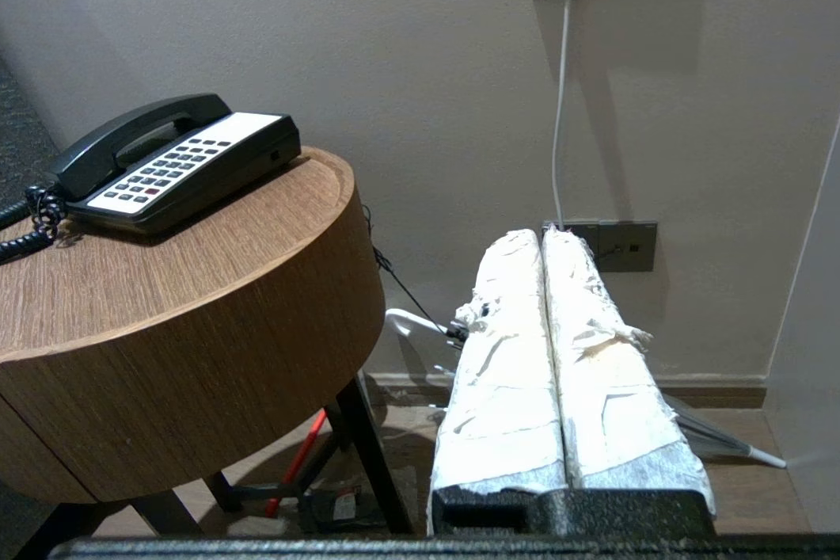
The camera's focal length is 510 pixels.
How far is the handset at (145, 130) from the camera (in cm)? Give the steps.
True size ≈ 18.9 cm
Endpoints: (56, 182), (211, 93)
Size in pixels = √((211 - 56)² + (182 - 93)²) = 179 px
Depth = focal length × true size / size in pixels = 510 × 18.9 / 179 = 53.8 cm
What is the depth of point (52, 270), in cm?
44.3
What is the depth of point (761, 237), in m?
0.773
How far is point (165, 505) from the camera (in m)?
0.507
